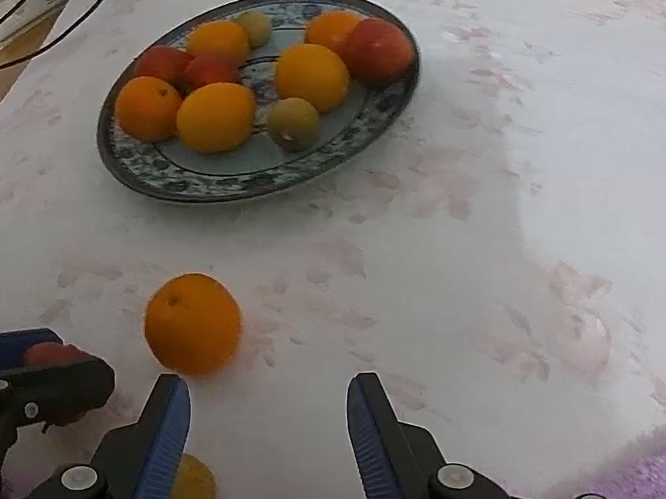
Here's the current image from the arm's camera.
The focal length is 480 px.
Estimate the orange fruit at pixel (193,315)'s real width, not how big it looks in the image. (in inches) 1.3 inches
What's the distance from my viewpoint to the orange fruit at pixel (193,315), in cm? 15.7 centimetres
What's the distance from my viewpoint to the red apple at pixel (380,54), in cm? 20.1 centimetres
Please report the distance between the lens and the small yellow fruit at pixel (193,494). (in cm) 13.6 centimetres
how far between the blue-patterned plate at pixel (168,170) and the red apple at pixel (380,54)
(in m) 0.116 metres
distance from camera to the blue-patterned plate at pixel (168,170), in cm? 23.0 centimetres
